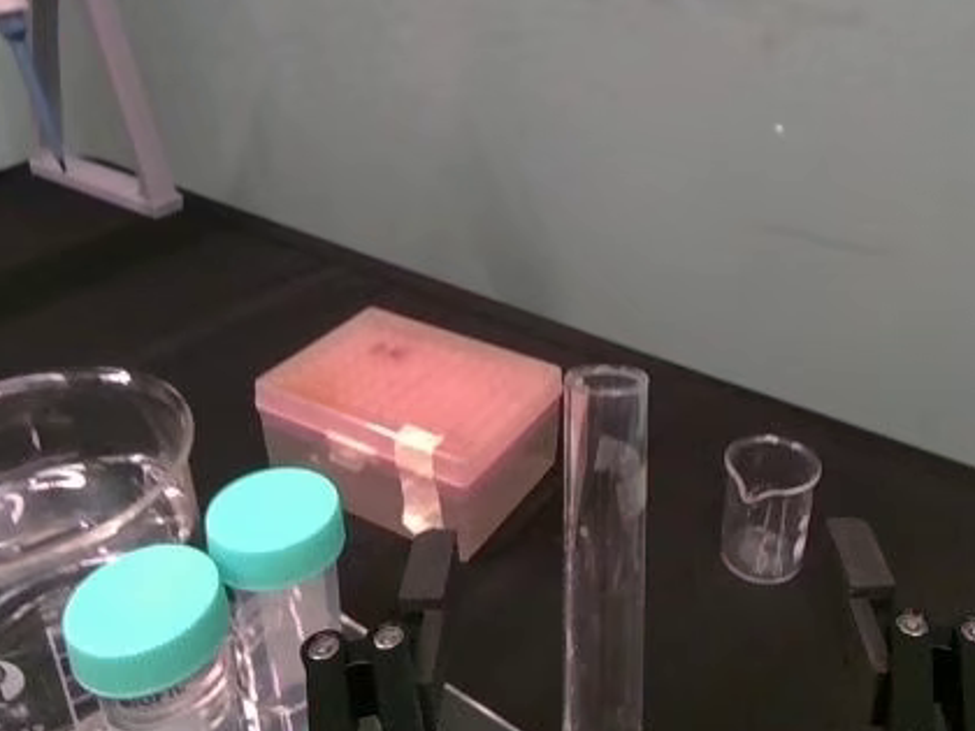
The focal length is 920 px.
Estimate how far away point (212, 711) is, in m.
0.218
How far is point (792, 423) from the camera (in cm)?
48.7
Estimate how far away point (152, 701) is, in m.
0.204
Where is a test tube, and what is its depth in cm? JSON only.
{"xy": [604, 393], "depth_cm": 19.2}
